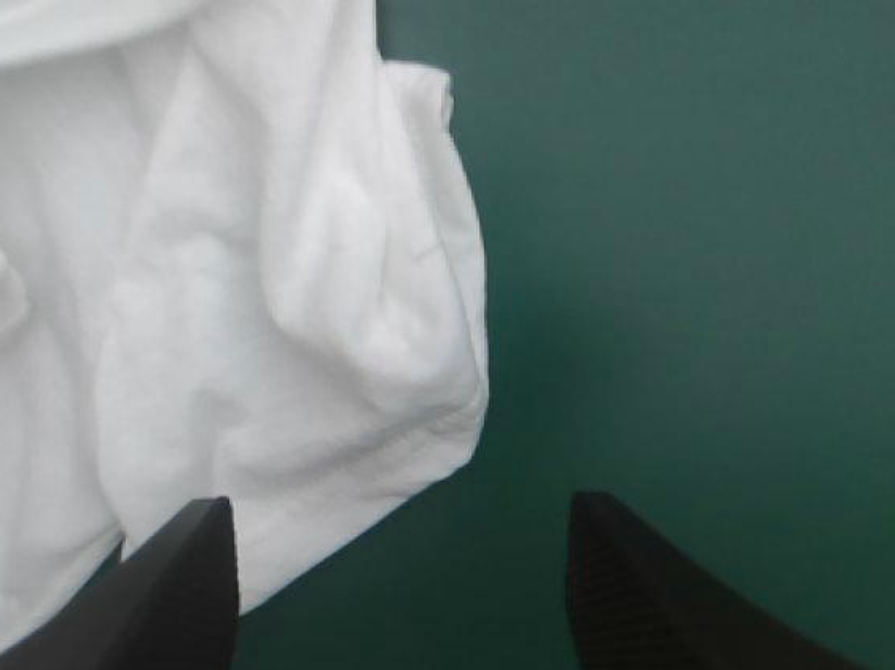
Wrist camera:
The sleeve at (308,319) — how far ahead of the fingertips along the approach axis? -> Something like 6.1cm.
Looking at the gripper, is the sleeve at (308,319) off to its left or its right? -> Hmm, left.
